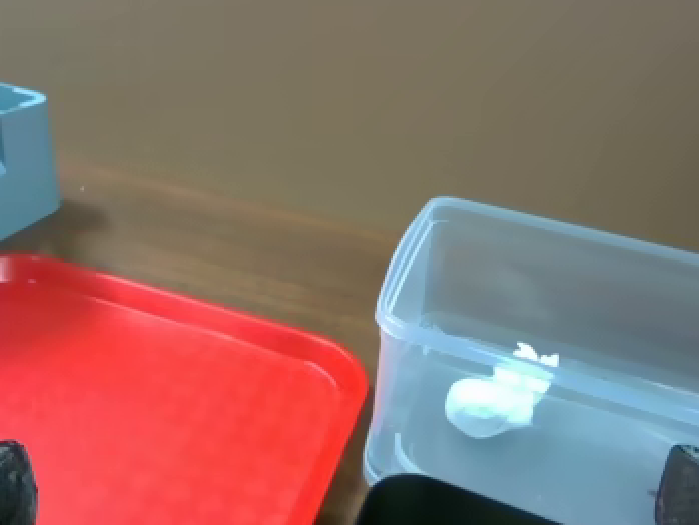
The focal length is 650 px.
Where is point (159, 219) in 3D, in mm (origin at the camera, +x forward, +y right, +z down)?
(591, -174, -39)

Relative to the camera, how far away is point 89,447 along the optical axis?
338 millimetres

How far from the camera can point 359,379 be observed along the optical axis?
0.404 m

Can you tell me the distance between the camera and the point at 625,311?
437mm

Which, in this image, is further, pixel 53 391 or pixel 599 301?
pixel 599 301

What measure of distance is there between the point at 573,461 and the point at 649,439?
0.035 meters

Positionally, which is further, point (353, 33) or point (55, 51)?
point (55, 51)

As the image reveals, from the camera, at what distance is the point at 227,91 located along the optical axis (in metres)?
0.617

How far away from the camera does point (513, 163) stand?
1.916 feet

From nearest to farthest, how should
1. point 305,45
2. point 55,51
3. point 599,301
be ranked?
point 599,301, point 305,45, point 55,51

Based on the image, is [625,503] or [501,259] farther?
[501,259]

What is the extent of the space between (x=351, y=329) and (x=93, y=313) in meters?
0.180

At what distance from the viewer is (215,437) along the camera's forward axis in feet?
1.177

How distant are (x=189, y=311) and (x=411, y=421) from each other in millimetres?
195

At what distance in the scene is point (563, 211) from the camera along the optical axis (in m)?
0.592

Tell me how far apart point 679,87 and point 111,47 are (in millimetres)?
518

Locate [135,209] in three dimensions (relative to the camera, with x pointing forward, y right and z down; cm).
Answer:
(60.1, -19.9, -4.9)

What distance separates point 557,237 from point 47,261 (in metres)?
0.360

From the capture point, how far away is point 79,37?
629mm

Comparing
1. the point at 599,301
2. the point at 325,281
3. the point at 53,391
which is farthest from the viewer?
the point at 325,281

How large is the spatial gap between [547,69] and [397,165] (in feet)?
0.515

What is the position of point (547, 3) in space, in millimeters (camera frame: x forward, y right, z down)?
(520, 161, -211)

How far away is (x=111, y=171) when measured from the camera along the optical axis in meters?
0.674
